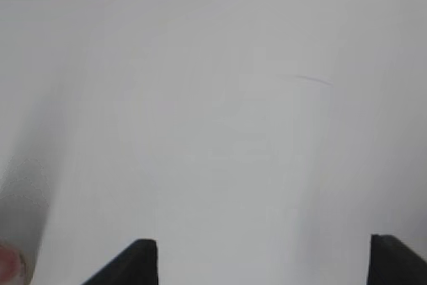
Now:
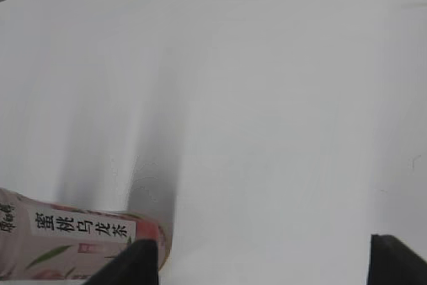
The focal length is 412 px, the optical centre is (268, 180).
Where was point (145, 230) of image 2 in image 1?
[5, 259]
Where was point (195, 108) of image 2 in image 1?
[83, 134]
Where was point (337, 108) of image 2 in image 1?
[226, 155]
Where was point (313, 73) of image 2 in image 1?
[208, 120]
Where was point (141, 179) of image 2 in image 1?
[8, 200]
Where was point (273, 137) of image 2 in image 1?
[161, 174]
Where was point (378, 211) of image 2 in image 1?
[253, 256]
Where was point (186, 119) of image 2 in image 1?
[71, 143]
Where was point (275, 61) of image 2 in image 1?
[173, 102]
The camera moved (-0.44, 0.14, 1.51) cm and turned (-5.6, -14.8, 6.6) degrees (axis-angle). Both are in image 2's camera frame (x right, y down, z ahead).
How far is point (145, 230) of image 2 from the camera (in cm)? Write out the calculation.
In image 1: (5, 259)
Lens distortion: small
Corrected for the turn = (5, 259) rotated by (5.6, 14.8, -6.6) degrees = (146, 231)
Parallax in x = 146 - 145 = 1 px, too small to triangulate
Depth ≈ 37.9 cm
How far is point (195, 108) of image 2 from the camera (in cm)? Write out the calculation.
In image 1: (83, 134)
Lens distortion: small
Corrected for the turn = (83, 134) rotated by (5.6, 14.8, -6.6) degrees = (192, 112)
Parallax in y = 112 - 108 = 4 px, too small to triangulate
Depth ≈ 39.7 cm
